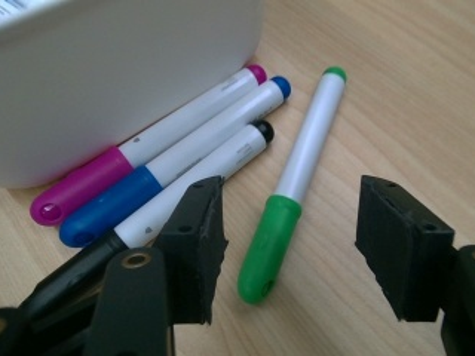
Horizontally in the camera view, the space between the green marker near <282, 209> and the blue marker near <107, 209> lies on which side of the blue marker near <107, 209>, right or left?
Right
Asked which side of the blue marker near <107, 209> the green marker near <282, 209> is on, which answer would be the truth, right or left?
Right
